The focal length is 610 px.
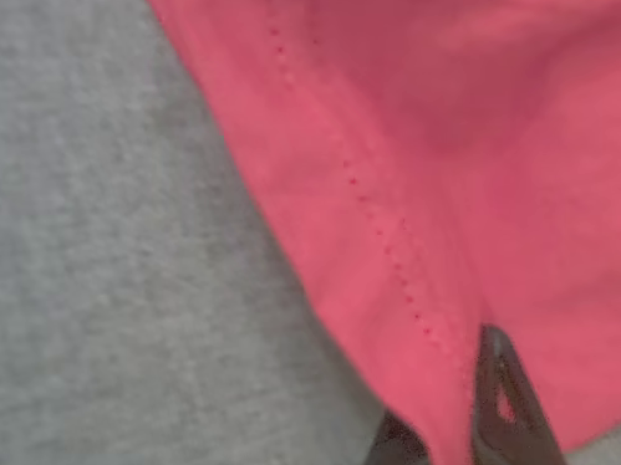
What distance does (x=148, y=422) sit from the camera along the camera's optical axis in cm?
8.4

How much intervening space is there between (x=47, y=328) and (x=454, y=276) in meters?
0.06

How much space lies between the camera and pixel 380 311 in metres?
0.09

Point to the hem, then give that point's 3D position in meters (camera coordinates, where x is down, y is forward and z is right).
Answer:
(412, 301), at (0.010, 0.089, 0.015)

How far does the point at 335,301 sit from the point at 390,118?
3.1cm

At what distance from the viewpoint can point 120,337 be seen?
0.281 ft

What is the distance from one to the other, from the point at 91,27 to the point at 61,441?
0.06m

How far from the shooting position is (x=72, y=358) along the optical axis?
84 mm

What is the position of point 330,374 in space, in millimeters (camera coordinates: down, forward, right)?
(21, 90, 3)

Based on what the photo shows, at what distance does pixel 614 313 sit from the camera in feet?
0.32

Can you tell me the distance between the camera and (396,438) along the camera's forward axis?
7.9cm

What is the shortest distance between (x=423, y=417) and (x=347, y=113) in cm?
4.6

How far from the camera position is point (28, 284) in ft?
0.28

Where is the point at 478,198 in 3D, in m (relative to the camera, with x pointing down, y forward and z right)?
(-0.006, 0.101, 0.028)

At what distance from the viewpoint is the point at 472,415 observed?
0.267 feet
